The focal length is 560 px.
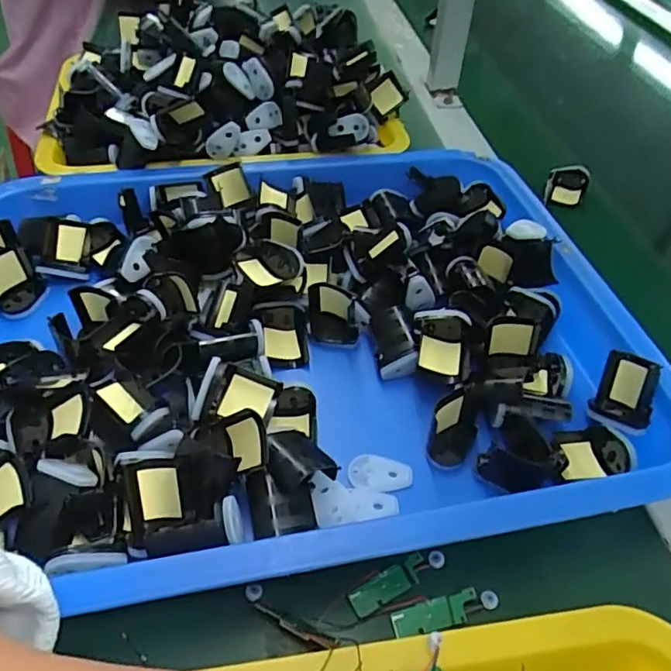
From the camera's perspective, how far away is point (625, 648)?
9.34 inches

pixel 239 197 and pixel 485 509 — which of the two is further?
pixel 239 197

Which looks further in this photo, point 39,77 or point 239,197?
point 39,77

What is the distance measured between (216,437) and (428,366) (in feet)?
0.432

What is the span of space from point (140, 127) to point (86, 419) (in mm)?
266

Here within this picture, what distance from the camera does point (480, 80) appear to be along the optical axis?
4.880 feet

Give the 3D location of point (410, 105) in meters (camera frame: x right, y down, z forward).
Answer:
(0.086, -0.265, 0.648)

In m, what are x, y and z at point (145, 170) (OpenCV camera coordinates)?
(-0.157, -0.137, 0.464)

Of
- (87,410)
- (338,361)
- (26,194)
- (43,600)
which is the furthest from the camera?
(26,194)

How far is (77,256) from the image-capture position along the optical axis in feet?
1.379

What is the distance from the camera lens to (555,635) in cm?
24.0

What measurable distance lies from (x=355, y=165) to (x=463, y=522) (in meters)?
0.321

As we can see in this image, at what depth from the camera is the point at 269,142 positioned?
0.503 meters

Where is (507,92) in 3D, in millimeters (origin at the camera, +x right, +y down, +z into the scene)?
(463, -652, 1506)

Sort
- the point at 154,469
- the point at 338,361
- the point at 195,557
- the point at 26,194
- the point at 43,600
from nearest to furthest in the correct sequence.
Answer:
the point at 43,600 → the point at 195,557 → the point at 154,469 → the point at 338,361 → the point at 26,194

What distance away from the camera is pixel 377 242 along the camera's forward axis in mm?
419

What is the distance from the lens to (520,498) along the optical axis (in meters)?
0.271

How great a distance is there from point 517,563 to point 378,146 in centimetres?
37.8

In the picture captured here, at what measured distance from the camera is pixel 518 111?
1562 millimetres

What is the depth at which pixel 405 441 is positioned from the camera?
343 millimetres

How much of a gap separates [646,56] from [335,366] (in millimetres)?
1514

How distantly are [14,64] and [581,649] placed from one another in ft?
3.856

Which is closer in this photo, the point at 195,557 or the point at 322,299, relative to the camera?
the point at 195,557
